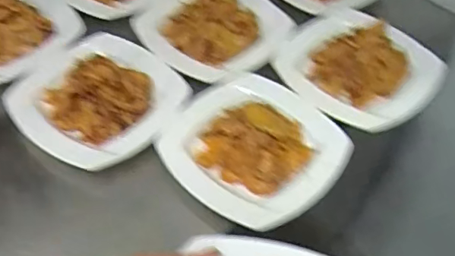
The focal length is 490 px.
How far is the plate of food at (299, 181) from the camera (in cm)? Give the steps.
Endpoints: (190, 101), (319, 201)
Actual size ≈ 20.4 cm
Size in the image = √((319 − 190)² + (201 − 101)²) = 163 px
Depth = focal length × actual size / size in the image = 490 × 20.4 / 163 = 61.3 cm
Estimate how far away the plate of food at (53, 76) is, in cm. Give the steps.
Endpoints: (35, 145), (164, 62)
Actual size ≈ 20.2 cm
Size in the image = √((164 − 35)² + (145 − 62)²) = 153 px
Depth = focal length × actual size / size in the image = 490 × 20.2 / 153 = 64.7 cm
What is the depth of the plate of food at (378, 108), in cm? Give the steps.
Endpoints: (299, 28), (421, 111)
Actual size ≈ 20.3 cm
Size in the image = √((421 − 299)² + (111 − 28)²) = 148 px
Depth = focal length × actual size / size in the image = 490 × 20.3 / 148 = 67.2 cm
